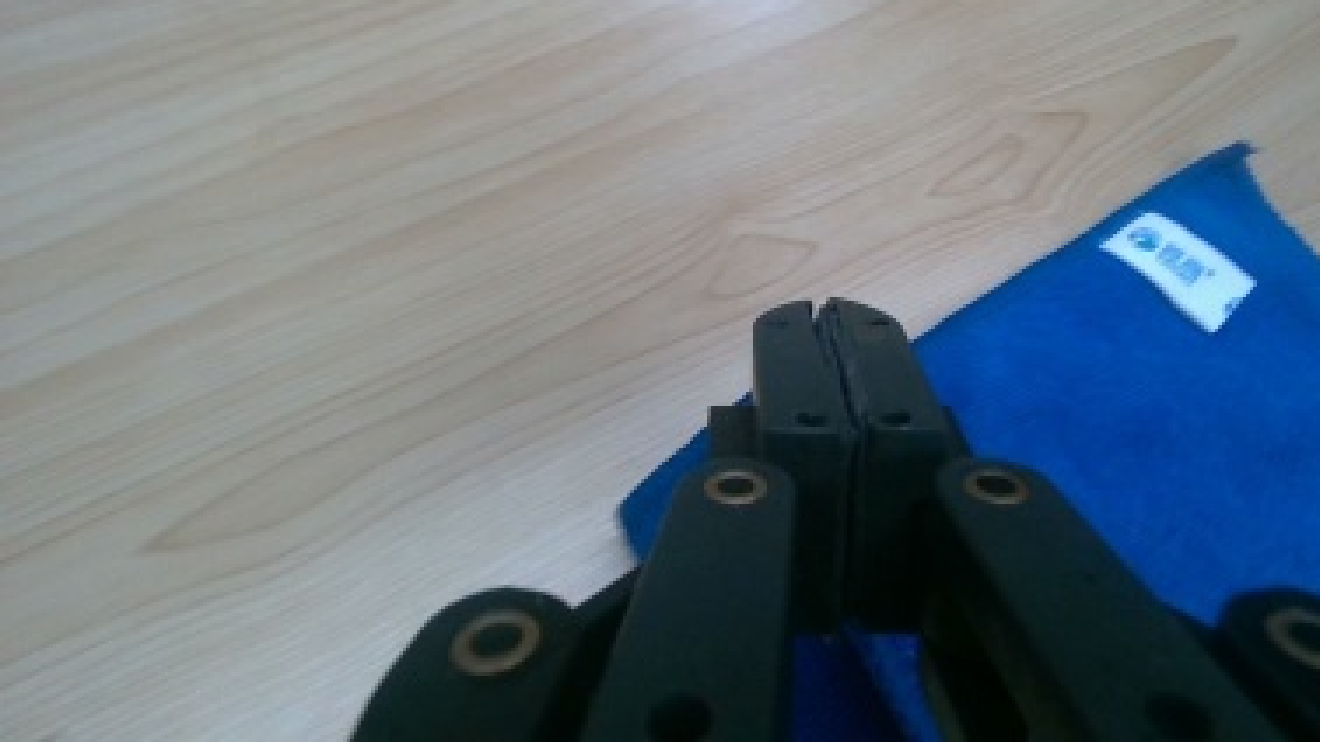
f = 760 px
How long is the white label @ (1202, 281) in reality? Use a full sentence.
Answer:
Measured along its longest side, the white label @ (1202, 281) is about 0.035 meters.
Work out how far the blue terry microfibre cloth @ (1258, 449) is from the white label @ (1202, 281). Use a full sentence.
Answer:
The real-world distance between the blue terry microfibre cloth @ (1258, 449) and the white label @ (1202, 281) is approximately 0.046 meters.
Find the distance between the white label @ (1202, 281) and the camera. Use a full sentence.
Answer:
The distance between the lens and the white label @ (1202, 281) is 0.200 meters.
